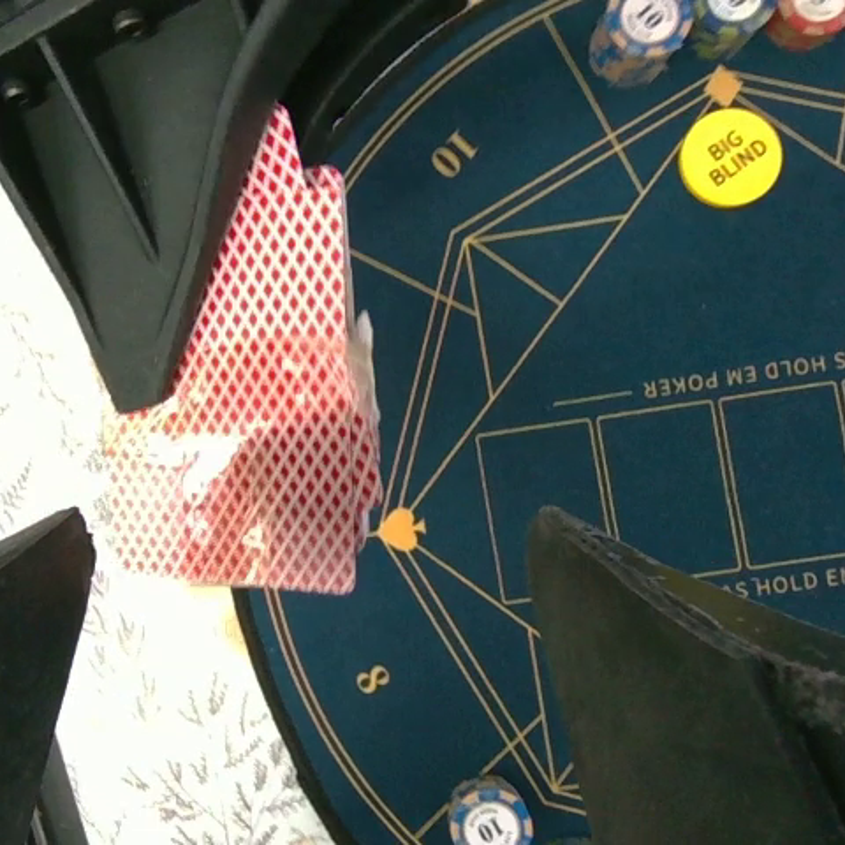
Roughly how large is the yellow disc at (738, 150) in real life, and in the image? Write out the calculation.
True span ≈ 5.2 cm
Edges: (695, 194), (767, 122)
Span in pixels = √((767 - 695)² + (194 - 122)²) = 102 px
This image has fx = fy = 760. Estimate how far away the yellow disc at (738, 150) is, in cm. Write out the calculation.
Distance from the camera = focal length · true span / span in pixels = 760 · 5.2 / 102 = 38.7 cm
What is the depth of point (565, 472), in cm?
39.6
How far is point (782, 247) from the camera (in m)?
0.392
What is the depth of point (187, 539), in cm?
17.5
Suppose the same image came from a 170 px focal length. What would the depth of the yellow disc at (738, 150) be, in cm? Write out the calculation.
Distance from the camera = focal length · true span / span in pixels = 170 · 5.2 / 102 = 8.7 cm
